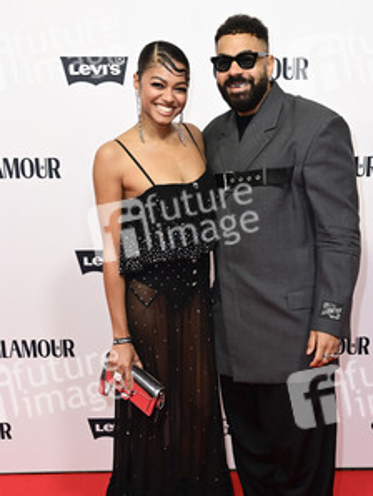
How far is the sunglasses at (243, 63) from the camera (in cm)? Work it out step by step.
Opposite edges: (210, 61), (268, 55)
Real span ~ 17.0 cm
Span in the image = sqrt((268 - 210)**2 + (61 - 55)**2) = 58 px
Focal length ~ 700 px
Depth = focal length * real span / span in the image = 700 * 17.0 / 58 = 205.2 cm
